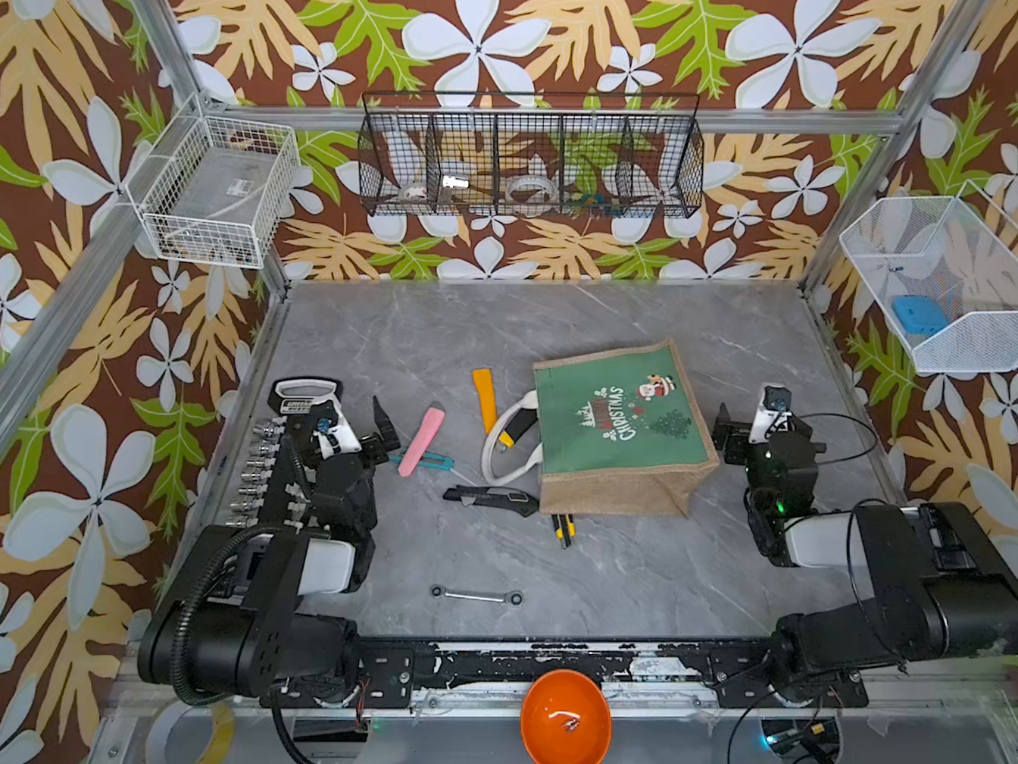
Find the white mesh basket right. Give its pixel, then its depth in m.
(963, 288), 0.828 m
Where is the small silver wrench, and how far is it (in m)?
(516, 599), 0.819 m
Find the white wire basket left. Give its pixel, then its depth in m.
(211, 191), 0.865 m
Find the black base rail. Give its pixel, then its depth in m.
(724, 674), 0.753 m
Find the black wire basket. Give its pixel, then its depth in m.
(460, 155), 1.012 m
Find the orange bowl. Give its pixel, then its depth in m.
(565, 719), 0.716 m
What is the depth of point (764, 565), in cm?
86.1
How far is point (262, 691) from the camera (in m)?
0.444
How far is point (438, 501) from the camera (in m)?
0.914
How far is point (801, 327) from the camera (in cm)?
116.1
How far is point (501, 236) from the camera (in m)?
1.176
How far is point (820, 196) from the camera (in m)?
1.089
